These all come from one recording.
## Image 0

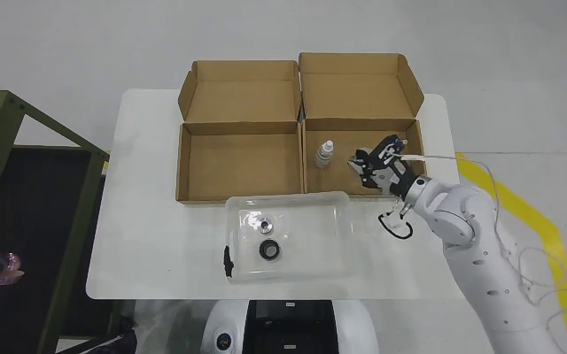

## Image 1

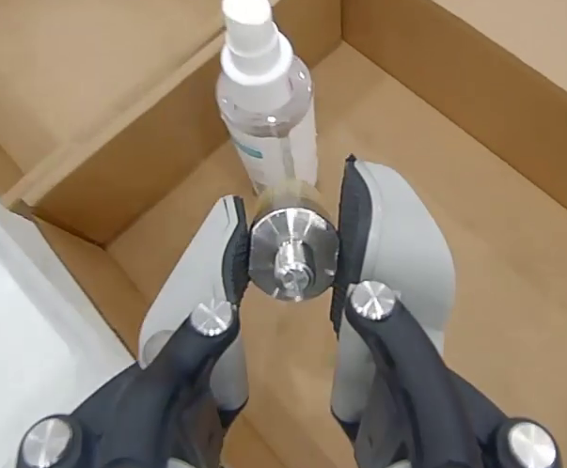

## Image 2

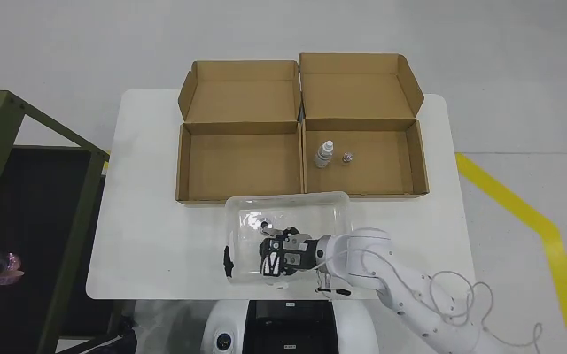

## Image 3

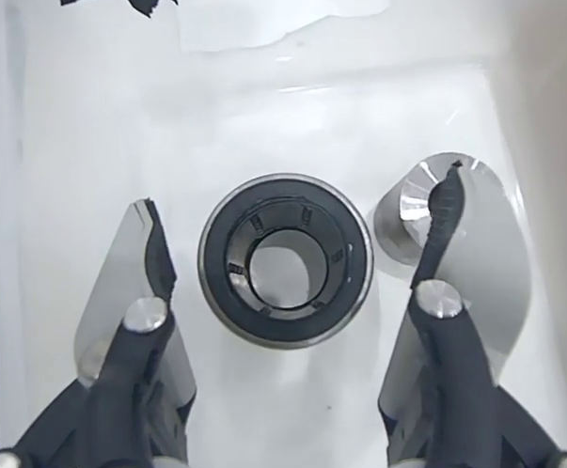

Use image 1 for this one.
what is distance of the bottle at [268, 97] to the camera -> 0.162m
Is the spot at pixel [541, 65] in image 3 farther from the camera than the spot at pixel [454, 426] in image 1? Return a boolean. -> true
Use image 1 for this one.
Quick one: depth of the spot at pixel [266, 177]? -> 0.218m
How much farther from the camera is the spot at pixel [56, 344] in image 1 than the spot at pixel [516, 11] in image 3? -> 0.090m
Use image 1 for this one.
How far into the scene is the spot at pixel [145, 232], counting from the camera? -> 0.268m
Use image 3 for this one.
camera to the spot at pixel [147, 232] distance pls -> 0.110m
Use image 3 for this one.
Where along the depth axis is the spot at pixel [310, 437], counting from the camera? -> 0.193m
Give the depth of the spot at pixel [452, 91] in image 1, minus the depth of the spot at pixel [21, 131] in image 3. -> 0.128m
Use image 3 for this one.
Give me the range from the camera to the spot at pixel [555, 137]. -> 0.172m
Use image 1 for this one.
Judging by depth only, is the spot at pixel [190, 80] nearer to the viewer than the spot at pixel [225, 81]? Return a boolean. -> false
